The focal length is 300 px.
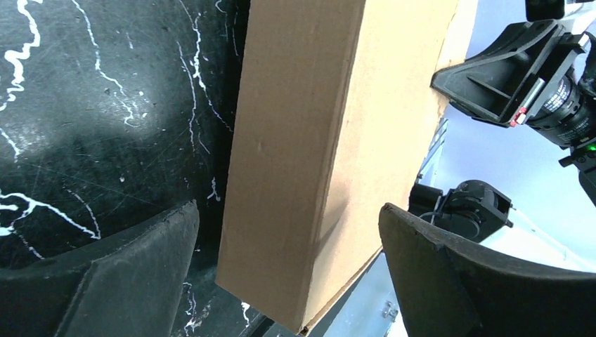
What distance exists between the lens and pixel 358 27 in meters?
0.116

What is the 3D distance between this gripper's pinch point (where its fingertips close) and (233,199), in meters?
0.028

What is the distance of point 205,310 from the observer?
0.196 meters

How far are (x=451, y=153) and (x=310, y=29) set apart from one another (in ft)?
2.318

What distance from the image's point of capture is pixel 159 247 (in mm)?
105

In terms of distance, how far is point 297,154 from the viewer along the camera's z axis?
13.3 centimetres

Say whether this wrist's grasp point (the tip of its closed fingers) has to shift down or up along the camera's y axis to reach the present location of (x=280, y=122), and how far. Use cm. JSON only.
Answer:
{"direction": "up", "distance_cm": 3.9}

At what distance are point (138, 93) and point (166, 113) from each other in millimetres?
16

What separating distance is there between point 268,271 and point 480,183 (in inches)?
16.74

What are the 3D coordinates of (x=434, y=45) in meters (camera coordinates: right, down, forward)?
(0.111, -0.098, 0.236)

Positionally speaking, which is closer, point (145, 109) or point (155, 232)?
point (155, 232)

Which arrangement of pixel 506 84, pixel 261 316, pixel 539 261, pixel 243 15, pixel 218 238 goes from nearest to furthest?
pixel 243 15, pixel 218 238, pixel 261 316, pixel 506 84, pixel 539 261

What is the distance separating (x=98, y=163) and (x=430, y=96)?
0.860 ft

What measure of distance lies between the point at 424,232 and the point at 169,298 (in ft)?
0.316

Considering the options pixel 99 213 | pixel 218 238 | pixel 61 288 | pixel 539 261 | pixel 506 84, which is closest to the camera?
pixel 61 288

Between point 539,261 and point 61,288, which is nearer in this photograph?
point 61,288

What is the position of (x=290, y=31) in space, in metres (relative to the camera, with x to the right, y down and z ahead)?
(-0.001, -0.059, 0.128)

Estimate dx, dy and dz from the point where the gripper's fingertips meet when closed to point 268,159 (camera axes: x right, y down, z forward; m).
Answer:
(-0.009, -0.023, -0.009)

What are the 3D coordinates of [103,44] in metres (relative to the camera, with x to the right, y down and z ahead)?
(-0.070, -0.047, 0.112)

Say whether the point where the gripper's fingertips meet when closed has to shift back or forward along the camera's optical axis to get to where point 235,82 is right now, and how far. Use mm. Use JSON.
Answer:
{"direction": "forward", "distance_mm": 18}

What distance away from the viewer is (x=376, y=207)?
209 millimetres

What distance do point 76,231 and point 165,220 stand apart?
0.135 feet

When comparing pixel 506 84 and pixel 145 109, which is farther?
pixel 506 84

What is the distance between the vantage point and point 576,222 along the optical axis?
24.39 inches

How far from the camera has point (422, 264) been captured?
0.100 m

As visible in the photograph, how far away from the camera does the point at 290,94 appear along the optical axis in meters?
0.131

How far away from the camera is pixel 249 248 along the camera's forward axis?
0.498ft
